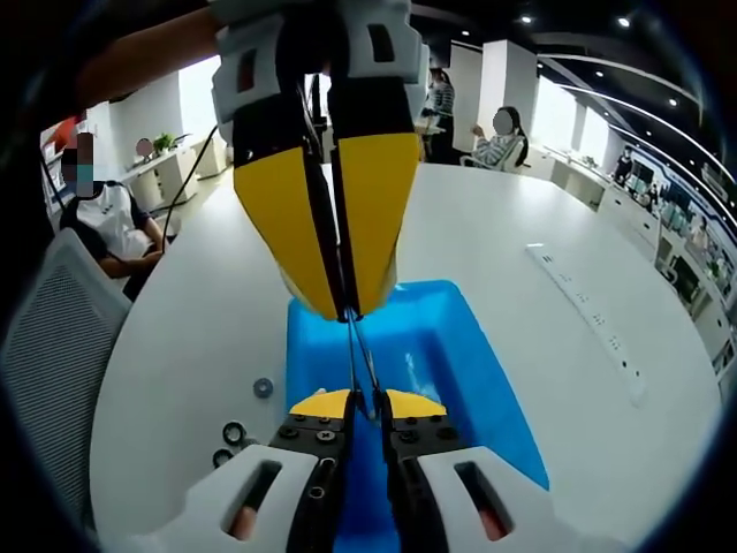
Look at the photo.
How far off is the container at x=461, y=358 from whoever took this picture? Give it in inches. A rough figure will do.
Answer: 6 in
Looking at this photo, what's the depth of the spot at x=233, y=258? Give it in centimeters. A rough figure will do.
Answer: 28 cm
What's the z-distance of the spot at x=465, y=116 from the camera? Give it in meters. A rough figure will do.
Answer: 3.16 m
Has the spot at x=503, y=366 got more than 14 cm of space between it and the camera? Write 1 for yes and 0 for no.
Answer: 1
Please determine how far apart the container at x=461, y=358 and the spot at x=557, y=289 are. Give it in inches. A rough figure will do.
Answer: 8 in
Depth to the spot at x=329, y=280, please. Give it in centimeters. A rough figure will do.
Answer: 6 cm
